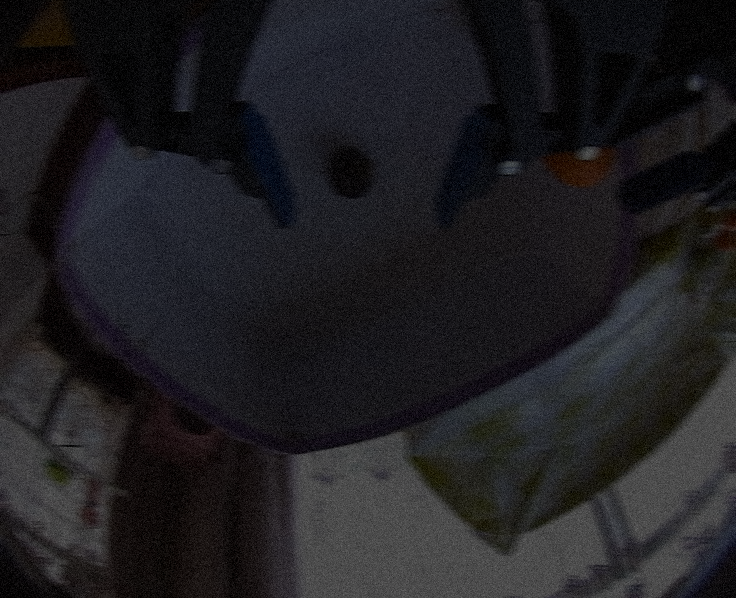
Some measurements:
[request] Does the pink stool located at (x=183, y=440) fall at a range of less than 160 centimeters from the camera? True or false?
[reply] true
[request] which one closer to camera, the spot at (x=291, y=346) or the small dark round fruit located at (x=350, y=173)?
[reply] small dark round fruit located at (x=350, y=173)
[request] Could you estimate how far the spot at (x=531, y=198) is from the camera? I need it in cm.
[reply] 21.7
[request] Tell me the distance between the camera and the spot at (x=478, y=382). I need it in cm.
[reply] 19.1
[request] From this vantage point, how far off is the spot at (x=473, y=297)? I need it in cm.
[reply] 24.8
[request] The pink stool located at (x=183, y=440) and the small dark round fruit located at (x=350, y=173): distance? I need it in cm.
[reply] 101.1
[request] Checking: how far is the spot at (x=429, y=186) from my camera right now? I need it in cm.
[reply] 21.0
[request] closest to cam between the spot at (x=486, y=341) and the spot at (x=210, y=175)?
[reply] spot at (x=210, y=175)
